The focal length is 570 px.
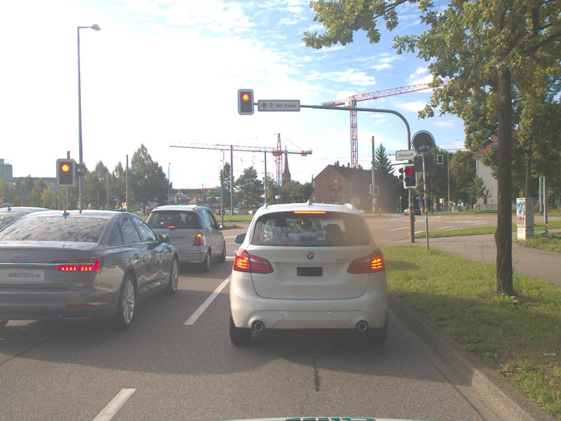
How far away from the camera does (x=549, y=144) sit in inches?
1157

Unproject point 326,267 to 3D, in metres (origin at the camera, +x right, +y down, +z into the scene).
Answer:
(0.48, 0.56, 5.89)

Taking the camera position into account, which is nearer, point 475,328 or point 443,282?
point 475,328

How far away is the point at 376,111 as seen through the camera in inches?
934

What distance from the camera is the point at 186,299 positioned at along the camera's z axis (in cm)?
970

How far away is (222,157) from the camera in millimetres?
38091

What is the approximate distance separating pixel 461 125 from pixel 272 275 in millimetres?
30351

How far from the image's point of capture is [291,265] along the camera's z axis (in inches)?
234

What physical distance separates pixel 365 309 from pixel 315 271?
0.63 m

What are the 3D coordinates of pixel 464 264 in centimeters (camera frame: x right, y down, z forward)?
(418, 118, 1272)

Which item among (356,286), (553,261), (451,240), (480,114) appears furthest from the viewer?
(480,114)

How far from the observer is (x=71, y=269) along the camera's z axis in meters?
6.39

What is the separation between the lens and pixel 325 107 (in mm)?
23595

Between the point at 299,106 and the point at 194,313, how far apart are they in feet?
53.1

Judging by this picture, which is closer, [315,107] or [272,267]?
[272,267]

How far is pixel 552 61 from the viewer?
9509mm

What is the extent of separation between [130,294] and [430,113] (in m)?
5.74

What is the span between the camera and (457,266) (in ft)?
40.6

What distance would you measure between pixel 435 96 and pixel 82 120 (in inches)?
822

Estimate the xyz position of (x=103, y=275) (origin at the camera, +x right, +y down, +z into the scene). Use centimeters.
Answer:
(-202, 71, 657)

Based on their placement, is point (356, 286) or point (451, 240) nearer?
point (356, 286)

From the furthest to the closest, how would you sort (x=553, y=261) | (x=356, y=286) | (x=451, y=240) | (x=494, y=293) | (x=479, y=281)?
(x=451, y=240), (x=553, y=261), (x=479, y=281), (x=494, y=293), (x=356, y=286)

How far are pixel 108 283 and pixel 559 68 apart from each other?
27.3 feet
